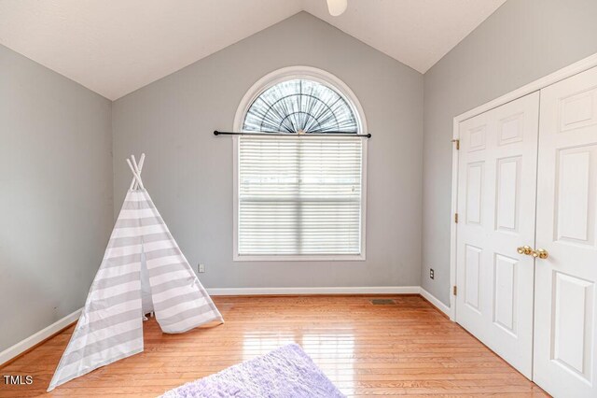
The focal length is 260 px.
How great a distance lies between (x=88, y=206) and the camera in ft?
8.95

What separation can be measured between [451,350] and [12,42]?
410cm

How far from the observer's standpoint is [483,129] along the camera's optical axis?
223 centimetres

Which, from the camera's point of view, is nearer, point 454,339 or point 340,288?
point 454,339

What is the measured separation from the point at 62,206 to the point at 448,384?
3.46 meters

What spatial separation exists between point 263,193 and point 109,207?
1.80 meters

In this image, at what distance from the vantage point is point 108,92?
2.94 meters

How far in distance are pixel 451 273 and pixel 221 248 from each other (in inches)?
100

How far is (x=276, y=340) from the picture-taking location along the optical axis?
225 centimetres

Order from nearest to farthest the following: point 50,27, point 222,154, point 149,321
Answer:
point 50,27, point 149,321, point 222,154

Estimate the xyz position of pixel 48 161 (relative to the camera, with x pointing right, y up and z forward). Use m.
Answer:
(-2.16, 0.33, 2.27)

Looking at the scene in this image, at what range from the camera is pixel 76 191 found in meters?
2.57

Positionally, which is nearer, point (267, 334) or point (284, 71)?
point (267, 334)

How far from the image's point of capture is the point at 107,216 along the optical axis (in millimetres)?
3039

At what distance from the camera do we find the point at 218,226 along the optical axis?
10.4 ft

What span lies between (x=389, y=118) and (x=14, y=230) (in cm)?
370

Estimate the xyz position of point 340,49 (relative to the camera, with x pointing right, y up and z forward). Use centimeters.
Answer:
(50, 182, 318)

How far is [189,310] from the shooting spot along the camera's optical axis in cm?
239

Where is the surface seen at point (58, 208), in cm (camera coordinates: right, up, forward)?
(-217, -9, 237)

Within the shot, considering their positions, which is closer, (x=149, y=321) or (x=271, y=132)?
(x=149, y=321)

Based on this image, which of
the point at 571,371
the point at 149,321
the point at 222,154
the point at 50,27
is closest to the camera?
the point at 571,371

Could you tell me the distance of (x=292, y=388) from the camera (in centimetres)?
164

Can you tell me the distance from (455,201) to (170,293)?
284 centimetres
